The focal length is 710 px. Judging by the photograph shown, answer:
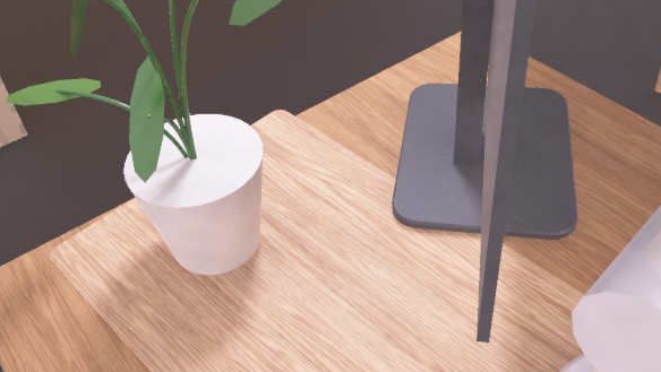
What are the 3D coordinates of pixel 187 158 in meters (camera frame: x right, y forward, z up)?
(-0.121, 0.597, 0.023)

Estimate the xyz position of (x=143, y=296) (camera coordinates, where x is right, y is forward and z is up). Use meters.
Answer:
(-0.166, 0.630, -0.098)

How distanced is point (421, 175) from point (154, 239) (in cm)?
26.6

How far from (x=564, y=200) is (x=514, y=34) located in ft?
1.290

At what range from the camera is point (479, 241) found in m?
0.647

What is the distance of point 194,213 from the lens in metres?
0.563

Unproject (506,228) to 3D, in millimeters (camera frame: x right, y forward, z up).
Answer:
(159, 643, -39)

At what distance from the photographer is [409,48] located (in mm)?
2011

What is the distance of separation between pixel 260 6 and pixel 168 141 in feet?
0.768

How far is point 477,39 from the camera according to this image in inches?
23.78

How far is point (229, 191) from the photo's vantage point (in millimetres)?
565

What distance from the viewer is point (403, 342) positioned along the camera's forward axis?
57.7 cm

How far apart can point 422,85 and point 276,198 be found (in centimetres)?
22.6

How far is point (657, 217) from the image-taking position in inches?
16.16

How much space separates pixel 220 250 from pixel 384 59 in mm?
1448

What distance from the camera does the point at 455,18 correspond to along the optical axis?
210.4 cm

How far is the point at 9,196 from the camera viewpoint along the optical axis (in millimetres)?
1686
